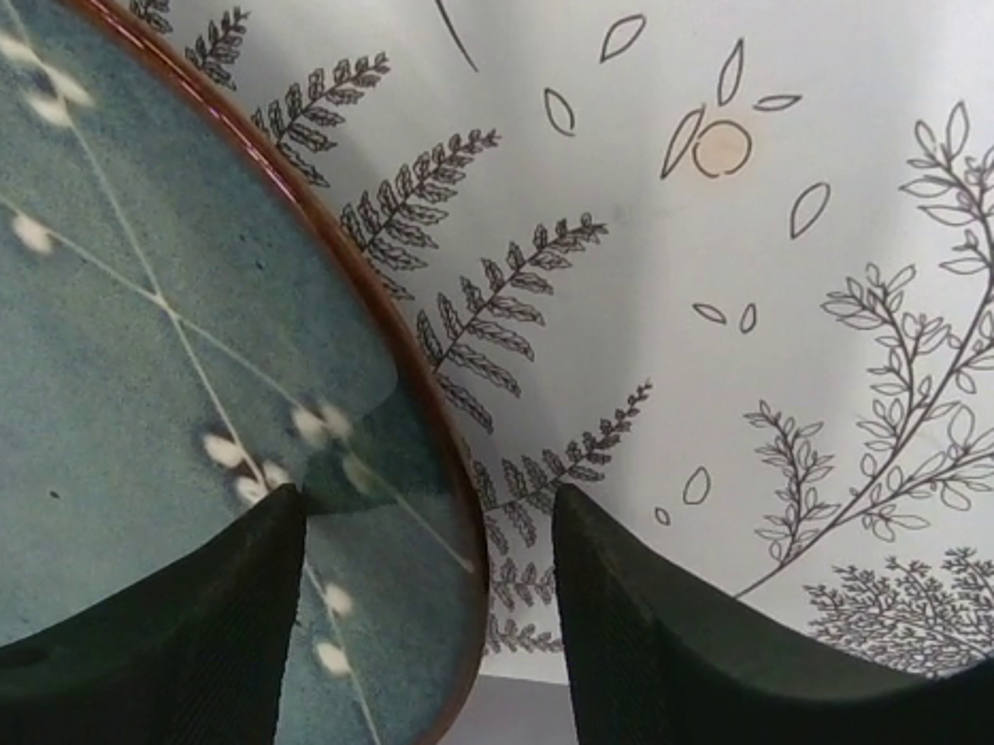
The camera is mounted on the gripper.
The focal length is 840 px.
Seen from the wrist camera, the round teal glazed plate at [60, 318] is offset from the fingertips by 6 cm left.
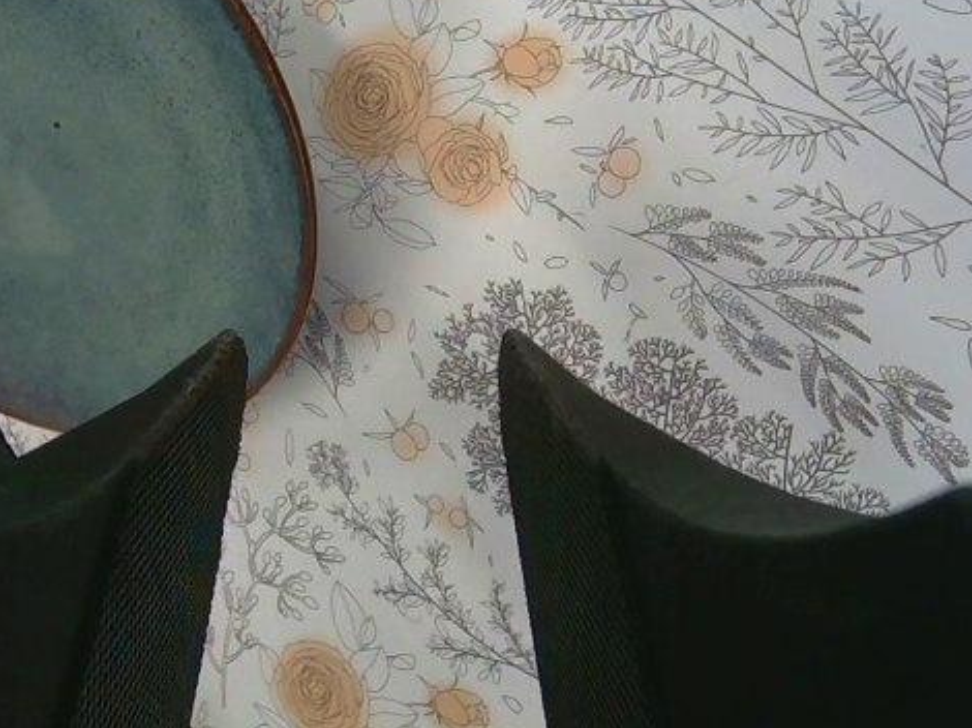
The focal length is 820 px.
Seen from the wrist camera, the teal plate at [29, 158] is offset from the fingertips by 11 cm left.
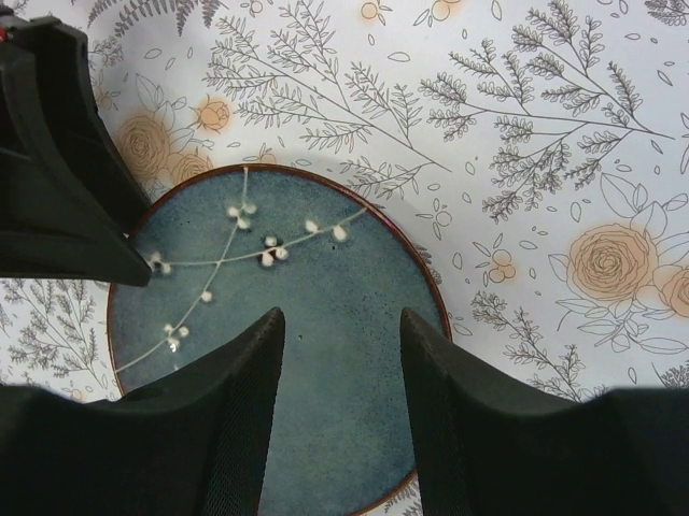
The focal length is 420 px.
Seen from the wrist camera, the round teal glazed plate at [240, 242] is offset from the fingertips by 6 cm left.
